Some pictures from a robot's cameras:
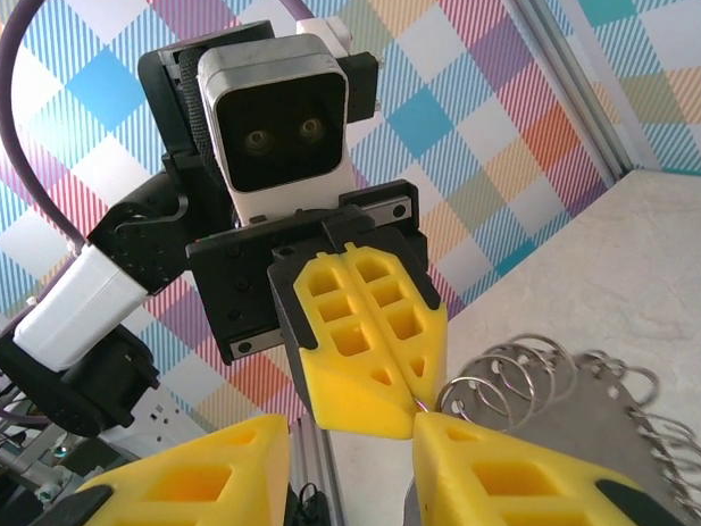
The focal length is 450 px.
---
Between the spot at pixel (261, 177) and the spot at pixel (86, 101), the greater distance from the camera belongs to the spot at pixel (86, 101).
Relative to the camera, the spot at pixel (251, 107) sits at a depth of 13 centimeters.
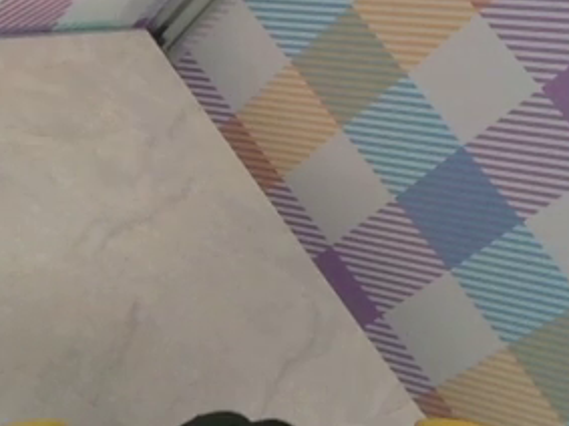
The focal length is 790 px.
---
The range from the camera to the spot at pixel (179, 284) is 61 centimeters.
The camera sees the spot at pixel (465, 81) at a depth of 74 centimeters.
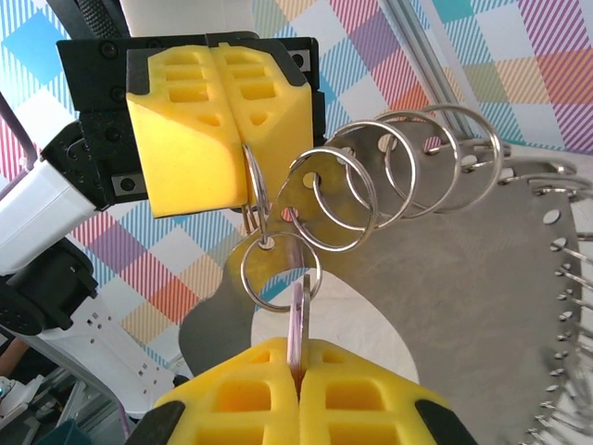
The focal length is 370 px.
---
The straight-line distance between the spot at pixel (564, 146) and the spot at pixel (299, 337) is 74 centimeters.
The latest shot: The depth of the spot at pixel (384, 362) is 51 centimeters.
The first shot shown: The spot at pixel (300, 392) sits 16 centimeters from the camera.
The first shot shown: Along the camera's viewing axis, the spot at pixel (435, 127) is 77 centimeters out.
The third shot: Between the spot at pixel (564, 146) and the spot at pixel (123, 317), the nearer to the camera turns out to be the spot at pixel (564, 146).
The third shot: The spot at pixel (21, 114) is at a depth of 66 centimeters.
